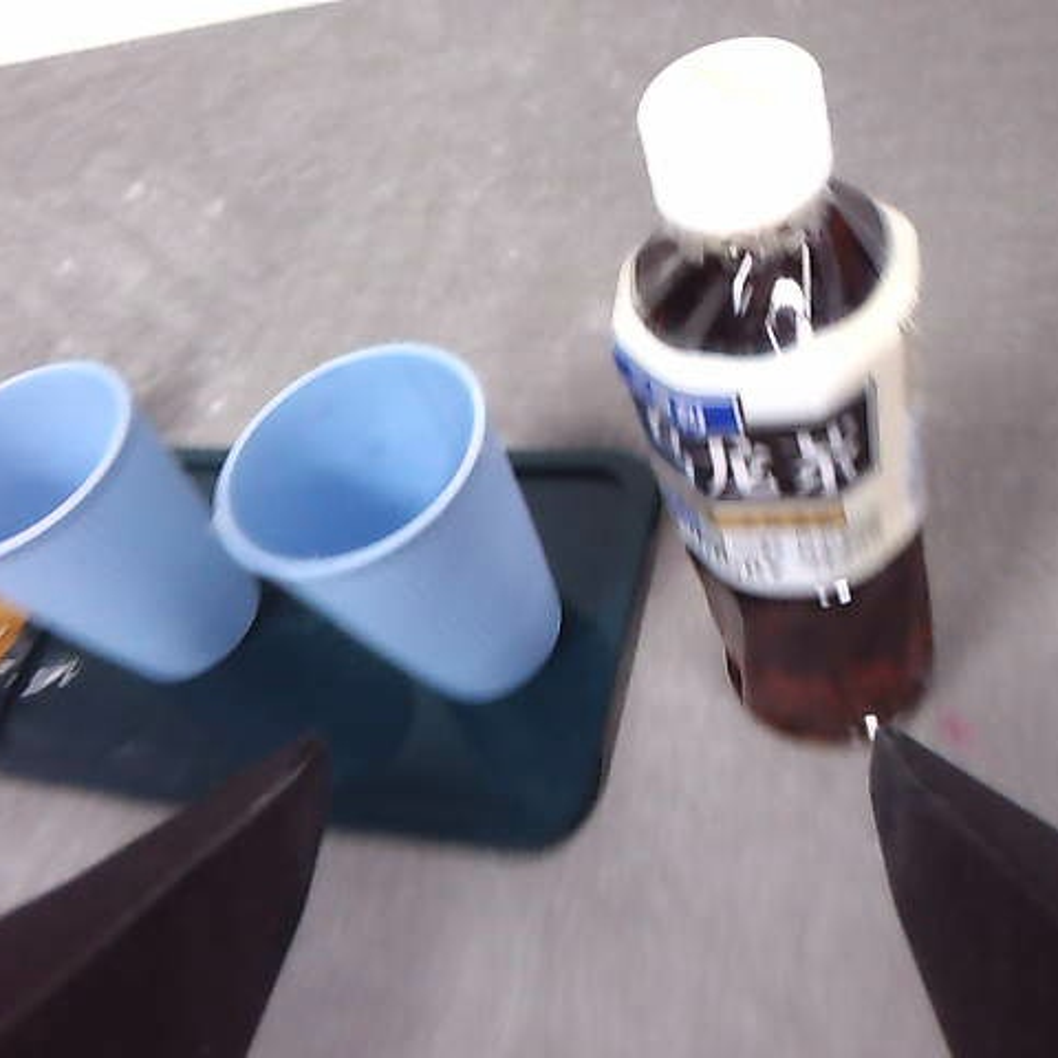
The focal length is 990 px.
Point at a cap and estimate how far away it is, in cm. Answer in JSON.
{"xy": [735, 120], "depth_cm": 16.2}
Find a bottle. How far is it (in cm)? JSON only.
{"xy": [763, 309], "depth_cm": 17.6}
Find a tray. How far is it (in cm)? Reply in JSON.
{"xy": [503, 772], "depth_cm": 32.9}
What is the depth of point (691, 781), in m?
0.315
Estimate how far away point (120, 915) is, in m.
0.080
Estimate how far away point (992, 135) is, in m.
0.443
